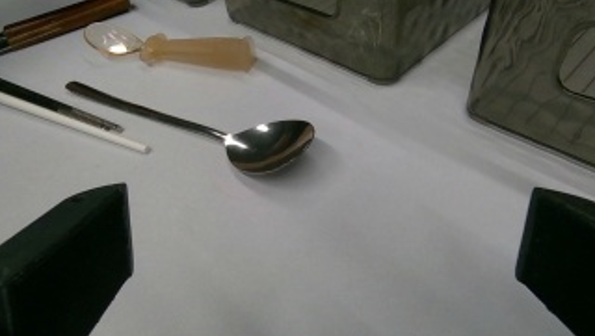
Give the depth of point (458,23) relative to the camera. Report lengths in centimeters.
25.2cm
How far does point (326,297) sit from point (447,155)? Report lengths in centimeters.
9.1cm
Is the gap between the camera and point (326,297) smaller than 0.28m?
Yep
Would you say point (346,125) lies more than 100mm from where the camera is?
Yep
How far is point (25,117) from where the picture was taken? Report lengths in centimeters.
24.5cm
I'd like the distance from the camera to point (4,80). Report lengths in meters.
0.271m
